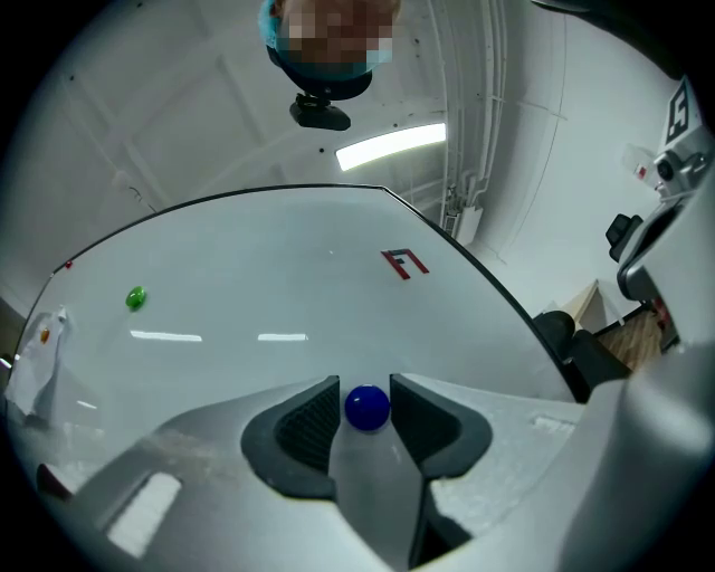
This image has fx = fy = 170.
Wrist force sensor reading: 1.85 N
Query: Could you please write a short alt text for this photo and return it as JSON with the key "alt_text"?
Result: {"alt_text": "Wide-angle view of a robot gripper with a round blue object between its dark jaws, in front of a glossy white board."}
Query: Report the depth value at the blue magnet at x=366, y=407.
Result: 88 mm
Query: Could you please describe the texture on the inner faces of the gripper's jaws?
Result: The inner faces of the dark jaws have a ridged, grid-like texture.
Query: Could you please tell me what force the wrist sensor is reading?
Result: The wrist force sensor is reading 1.85 N.
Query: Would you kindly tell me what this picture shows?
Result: A gripper with dark jaws has a round blue object between them, facing a glossy white board with a few small colourful items on it, in a white-walled room.
